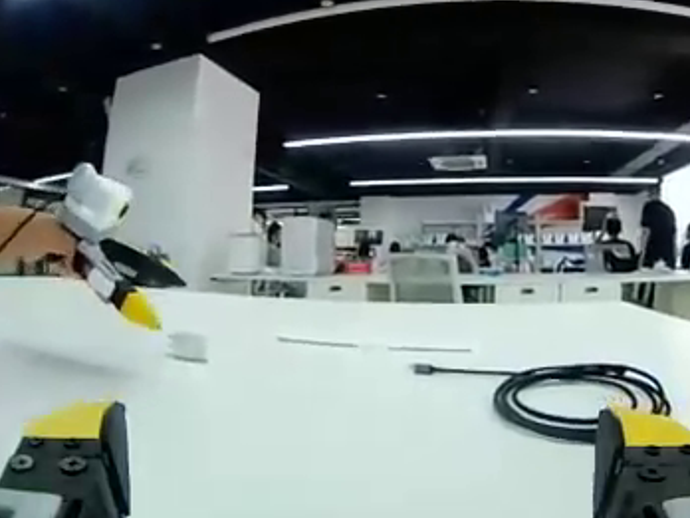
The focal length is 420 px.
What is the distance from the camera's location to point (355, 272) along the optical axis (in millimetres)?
3290

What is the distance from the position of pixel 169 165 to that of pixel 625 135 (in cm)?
510.0

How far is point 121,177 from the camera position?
3.285 meters

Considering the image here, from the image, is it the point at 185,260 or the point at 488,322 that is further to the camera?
the point at 185,260

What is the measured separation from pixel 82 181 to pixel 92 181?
12 millimetres

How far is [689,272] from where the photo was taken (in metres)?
2.460

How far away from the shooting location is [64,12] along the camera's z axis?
236.1 cm

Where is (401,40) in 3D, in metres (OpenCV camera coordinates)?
(0.465, -1.819, 3.155)

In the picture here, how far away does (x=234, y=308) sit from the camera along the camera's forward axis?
103.6 cm

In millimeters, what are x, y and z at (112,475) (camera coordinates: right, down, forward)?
(-56, 52, 80)

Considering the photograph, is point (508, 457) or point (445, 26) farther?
point (445, 26)

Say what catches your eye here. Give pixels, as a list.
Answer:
- cable coil (581, 397)

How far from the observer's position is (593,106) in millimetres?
3847

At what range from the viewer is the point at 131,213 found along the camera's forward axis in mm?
3228

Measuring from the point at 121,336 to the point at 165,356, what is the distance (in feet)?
0.505

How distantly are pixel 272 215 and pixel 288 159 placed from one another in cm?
82.3

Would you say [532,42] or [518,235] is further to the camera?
[518,235]

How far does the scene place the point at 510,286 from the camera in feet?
7.857
